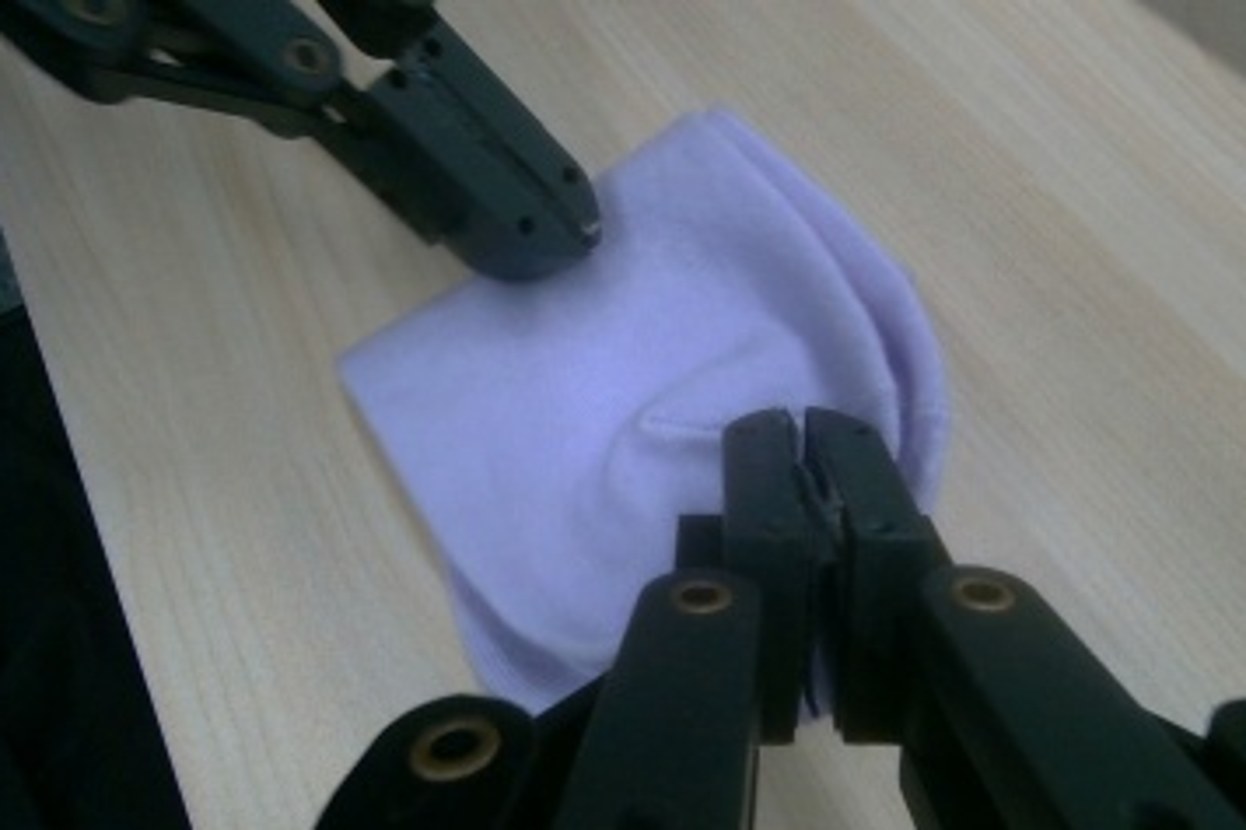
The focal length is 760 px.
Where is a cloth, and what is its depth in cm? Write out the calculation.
Location: (551, 393)
Endpoints: (422, 514), (893, 265)
Span in the image = √((893 - 422)² + (514 - 265)²) = 533 px
Actual span ≈ 8.1 cm
Depth = focal length · actual span / span in the image = 760 · 8.1 / 533 = 11.5 cm
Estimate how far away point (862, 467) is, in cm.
8.2
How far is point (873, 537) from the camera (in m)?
0.07
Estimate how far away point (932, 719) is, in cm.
6.5
